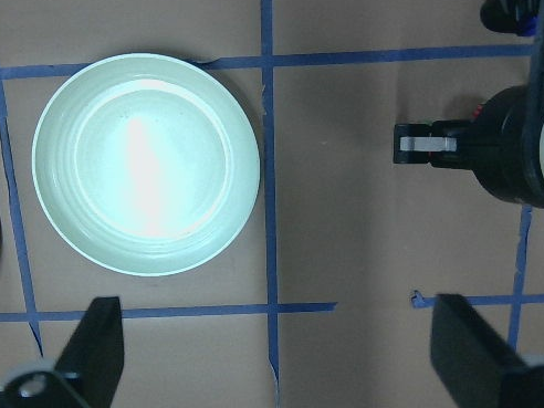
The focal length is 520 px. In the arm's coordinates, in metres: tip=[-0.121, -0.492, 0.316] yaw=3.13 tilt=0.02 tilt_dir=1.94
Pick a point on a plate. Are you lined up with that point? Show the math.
Plate: pixel (145, 156)
Where the gripper would land: (256, 151)
Offset right in the image ≈ -0.099 m
Offset up in the image ≈ -0.005 m
Image right, in the arm's axes = (cos(yaw), sin(yaw)) = (cos(3.13), sin(3.13)) = (-1.000, 0.012)
Image up, in the arm's axes = (-sin(yaw), cos(yaw)) = (-0.012, -1.000)
Move = offset right * image right + offset up * image up = -0.099 * (-1.000, 0.012) + (-0.005) * (-0.012, -1.000) = (0.099, 0.004) m
Target = tip + move = (-0.121, -0.492) + (0.099, 0.004) = (-0.022, -0.488) m
Length of the move = sqrt(0.099^2 + 0.004^2) = 0.099 m
Lined up (within 0.02 m)? 0.099 >= 0.02, so no
